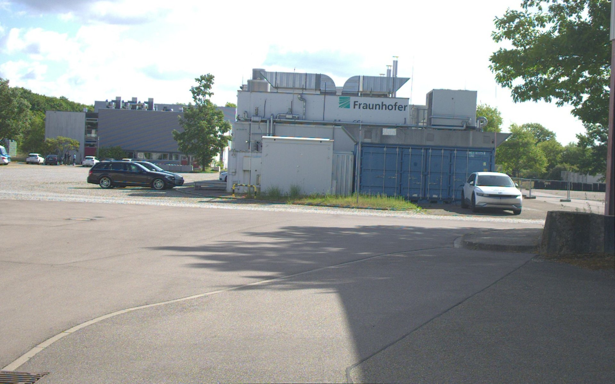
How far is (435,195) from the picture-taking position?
159ft

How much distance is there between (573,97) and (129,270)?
20.1 m

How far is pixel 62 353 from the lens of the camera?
9014 millimetres

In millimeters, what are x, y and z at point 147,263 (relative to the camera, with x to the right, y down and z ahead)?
(-2348, 1116, 16337)

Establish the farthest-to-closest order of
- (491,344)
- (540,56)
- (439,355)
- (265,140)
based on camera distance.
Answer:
(265,140) → (540,56) → (491,344) → (439,355)

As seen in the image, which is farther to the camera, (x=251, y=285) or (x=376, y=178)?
(x=376, y=178)

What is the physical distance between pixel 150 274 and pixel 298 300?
115 inches

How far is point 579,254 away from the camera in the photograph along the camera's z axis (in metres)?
19.3

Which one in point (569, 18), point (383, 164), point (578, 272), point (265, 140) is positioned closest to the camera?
point (578, 272)

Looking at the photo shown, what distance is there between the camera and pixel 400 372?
8.16 metres

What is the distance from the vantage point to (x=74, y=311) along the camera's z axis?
11.3 metres

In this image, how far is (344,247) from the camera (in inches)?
815

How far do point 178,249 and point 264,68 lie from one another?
134 ft

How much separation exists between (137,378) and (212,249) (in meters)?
10.9

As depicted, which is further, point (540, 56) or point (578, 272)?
point (540, 56)

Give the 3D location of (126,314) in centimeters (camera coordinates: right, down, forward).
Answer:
(-185, 130, 1135)

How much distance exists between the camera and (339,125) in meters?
54.3

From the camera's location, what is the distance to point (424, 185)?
48.4m

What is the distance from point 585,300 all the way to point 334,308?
3.18m

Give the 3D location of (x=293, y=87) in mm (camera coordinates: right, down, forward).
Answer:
(-681, -5509, 60652)

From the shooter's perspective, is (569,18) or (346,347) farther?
(569,18)

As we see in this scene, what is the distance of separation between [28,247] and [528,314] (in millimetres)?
9080

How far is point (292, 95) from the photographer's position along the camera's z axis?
54738 mm
